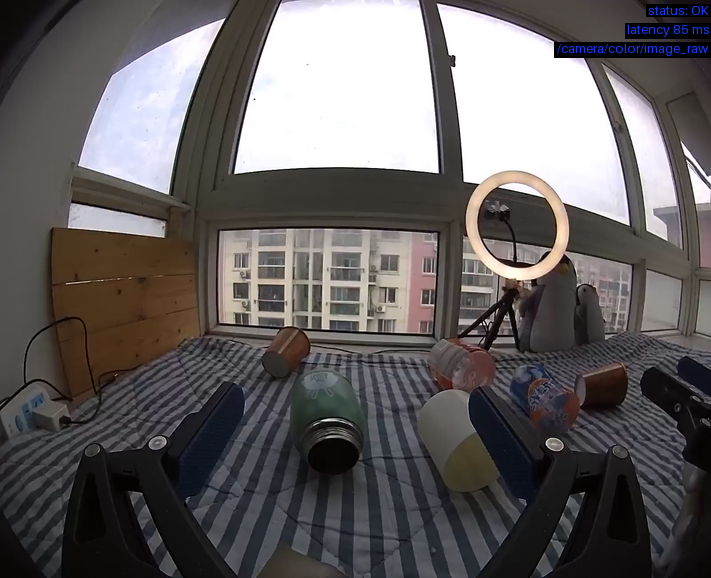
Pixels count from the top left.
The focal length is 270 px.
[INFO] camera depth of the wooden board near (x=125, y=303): 0.398 m
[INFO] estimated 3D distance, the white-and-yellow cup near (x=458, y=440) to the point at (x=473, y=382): 0.205 m
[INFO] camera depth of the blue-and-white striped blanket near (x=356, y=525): 0.159 m
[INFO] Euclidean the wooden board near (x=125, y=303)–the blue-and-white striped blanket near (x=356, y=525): 0.543 m
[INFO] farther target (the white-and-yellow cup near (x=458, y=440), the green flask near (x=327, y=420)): the green flask
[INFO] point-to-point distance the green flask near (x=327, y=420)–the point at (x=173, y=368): 0.368 m
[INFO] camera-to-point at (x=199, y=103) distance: 0.572 m
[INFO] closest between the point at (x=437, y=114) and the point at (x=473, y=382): the point at (x=473, y=382)
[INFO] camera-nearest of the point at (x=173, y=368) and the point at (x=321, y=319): the point at (x=173, y=368)
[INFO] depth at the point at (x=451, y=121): 0.616 m
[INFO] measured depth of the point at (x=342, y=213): 0.661 m
